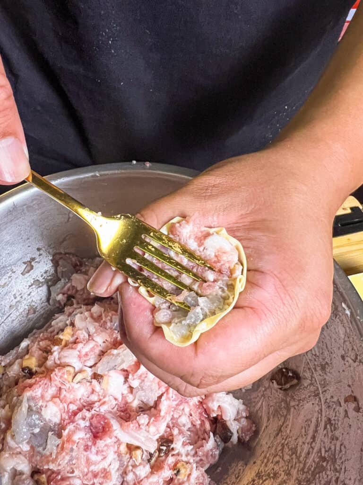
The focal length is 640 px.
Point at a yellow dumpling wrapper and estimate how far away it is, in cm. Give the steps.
Position in the image: (229, 301)
Endpoints: (175, 344), (233, 238)
Apparent size = √((233 - 175)² + (344 - 238)²) = 121 px
True size ≈ 6.5 cm
Distance from the camera = focal length × true size / apparent size = 640 × 6.5 / 121 = 34.4 cm
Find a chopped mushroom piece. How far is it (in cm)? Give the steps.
Position in the image: (285, 378)
Endpoints: (270, 380), (299, 377)
Apparent size = √((299 - 270)² + (380 - 377)²) = 29 px
True size ≈ 2.1 cm
Distance from the camera = focal length × true size / apparent size = 640 × 2.1 / 29 = 46.3 cm
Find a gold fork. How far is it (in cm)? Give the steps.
Position in the image: (127, 241)
Endpoints: (27, 176), (192, 289)
Apparent size = √((192 - 27)² + (289 - 176)²) = 200 px
True size ≈ 11.1 cm
Distance from the camera = focal length × true size / apparent size = 640 × 11.1 / 200 = 35.5 cm
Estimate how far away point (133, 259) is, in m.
0.35
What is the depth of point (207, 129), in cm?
54.7
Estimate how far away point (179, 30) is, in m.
0.45
